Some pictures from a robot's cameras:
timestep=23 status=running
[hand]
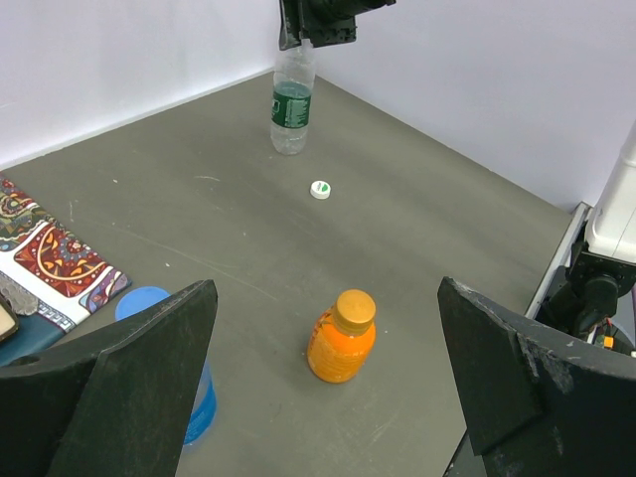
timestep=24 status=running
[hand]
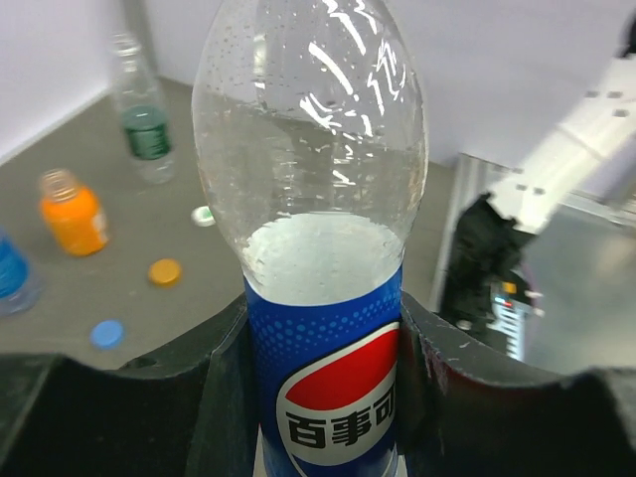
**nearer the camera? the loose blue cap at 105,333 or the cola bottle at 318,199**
The cola bottle, it seems.

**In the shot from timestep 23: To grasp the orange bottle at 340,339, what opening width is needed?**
About 6 cm across.

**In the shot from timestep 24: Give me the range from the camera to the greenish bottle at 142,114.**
The greenish bottle at 142,114 sits about 53 cm away.

